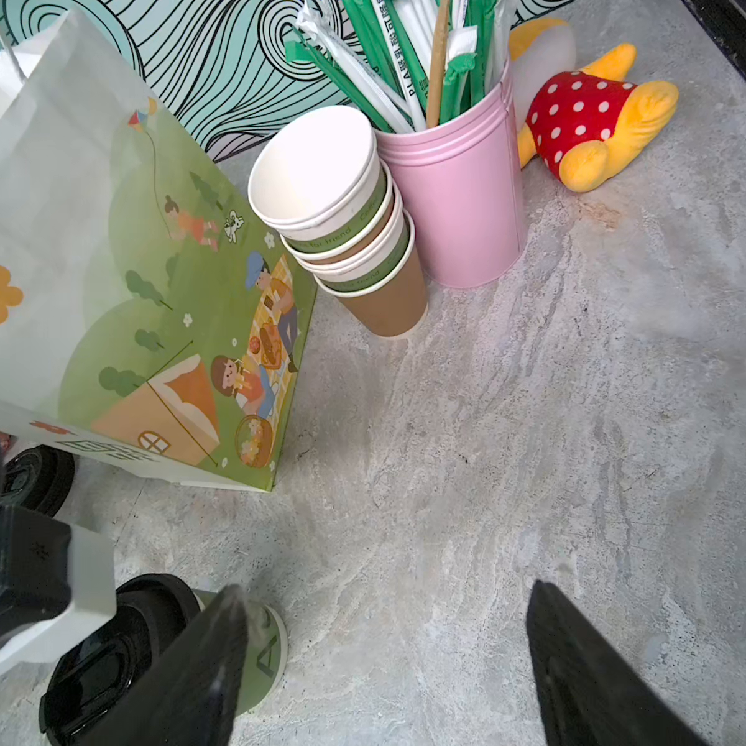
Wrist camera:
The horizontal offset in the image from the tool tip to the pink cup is 0.048 meters to the right.
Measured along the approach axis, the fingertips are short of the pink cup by 0.243 meters.
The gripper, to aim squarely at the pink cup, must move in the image up.
